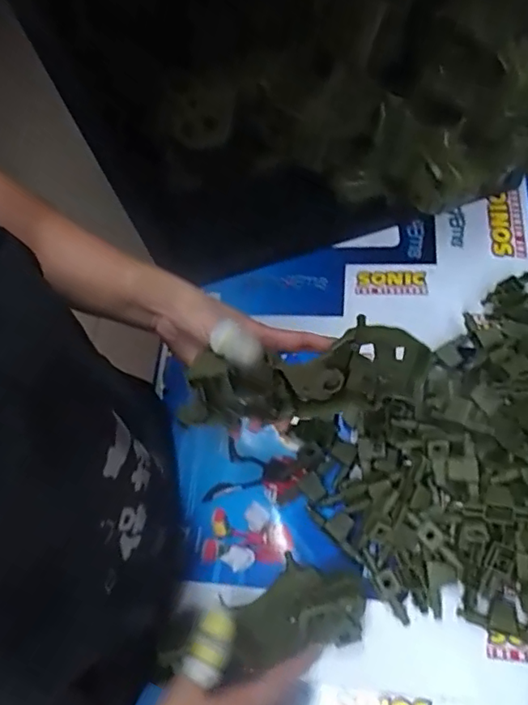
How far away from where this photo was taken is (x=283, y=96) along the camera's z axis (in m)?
0.549

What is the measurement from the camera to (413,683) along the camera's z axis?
45.0 cm

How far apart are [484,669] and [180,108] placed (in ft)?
1.860

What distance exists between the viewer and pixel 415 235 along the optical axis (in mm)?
643

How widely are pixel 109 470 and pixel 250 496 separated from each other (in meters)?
0.249

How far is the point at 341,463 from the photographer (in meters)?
0.529

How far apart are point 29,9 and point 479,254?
0.483 meters

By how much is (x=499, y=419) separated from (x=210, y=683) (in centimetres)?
31.8

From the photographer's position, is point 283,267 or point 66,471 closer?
point 66,471

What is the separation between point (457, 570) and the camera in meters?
0.471

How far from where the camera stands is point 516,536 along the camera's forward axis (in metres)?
0.441

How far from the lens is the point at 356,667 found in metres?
0.459

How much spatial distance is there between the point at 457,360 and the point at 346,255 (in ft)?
0.597

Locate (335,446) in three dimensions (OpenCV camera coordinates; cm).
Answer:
(7.0, 9.2, 53.2)

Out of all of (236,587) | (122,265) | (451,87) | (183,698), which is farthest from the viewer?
(451,87)

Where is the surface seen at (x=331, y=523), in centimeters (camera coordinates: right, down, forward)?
(6.2, 15.6, 50.0)

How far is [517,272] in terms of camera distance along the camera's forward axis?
1.899 feet

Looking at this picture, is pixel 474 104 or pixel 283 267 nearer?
pixel 474 104

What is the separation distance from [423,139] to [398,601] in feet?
1.414

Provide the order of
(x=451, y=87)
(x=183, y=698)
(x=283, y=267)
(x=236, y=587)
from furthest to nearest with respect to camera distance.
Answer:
(x=283, y=267)
(x=451, y=87)
(x=236, y=587)
(x=183, y=698)

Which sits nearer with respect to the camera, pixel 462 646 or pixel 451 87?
pixel 462 646

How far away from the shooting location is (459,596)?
467 mm

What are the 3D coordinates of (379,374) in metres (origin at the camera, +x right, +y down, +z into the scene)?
(0.091, 0.018, 0.434)
